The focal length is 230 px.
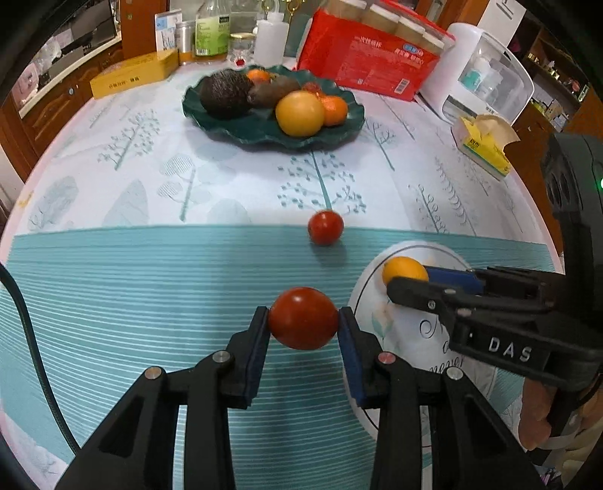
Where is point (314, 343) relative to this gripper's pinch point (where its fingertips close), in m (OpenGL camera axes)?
(0.007, -0.008, 0.023)

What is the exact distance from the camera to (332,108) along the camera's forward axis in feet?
0.75

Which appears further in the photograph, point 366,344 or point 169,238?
point 169,238

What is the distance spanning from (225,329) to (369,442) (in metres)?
0.13

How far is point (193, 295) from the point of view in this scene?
0.15 m

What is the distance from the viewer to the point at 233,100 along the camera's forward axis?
196 mm

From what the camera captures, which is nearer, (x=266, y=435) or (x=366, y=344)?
(x=366, y=344)

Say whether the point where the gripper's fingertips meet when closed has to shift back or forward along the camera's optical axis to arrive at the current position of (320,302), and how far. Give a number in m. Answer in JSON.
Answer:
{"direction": "back", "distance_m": 0.024}

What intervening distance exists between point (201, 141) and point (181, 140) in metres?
0.03

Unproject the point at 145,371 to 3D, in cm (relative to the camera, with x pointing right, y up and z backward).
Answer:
(-5.5, -4.1, -6.1)

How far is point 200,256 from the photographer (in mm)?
159

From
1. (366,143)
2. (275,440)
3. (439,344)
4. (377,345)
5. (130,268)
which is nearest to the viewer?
(377,345)

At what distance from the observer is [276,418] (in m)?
0.12

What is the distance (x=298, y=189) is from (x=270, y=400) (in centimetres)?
17.2

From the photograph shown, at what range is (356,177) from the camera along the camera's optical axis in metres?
0.23

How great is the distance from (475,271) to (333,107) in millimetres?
224

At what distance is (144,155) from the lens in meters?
0.19

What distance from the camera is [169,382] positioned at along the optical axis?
0.07 meters

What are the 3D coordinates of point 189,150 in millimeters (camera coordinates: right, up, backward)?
(-115, 109, -204)

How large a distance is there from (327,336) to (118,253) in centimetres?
16.8

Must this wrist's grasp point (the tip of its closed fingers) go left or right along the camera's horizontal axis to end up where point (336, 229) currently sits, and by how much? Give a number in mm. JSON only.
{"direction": "right", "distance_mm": 27}

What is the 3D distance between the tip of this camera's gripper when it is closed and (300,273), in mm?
44

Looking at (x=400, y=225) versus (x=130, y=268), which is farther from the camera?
(x=400, y=225)

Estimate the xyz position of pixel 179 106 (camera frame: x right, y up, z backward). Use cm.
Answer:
(-16.7, 20.6, -24.0)

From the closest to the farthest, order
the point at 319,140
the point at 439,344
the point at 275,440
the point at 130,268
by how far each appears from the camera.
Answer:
the point at 275,440 → the point at 130,268 → the point at 439,344 → the point at 319,140

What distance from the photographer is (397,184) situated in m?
0.24

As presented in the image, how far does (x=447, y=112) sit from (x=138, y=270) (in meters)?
0.62
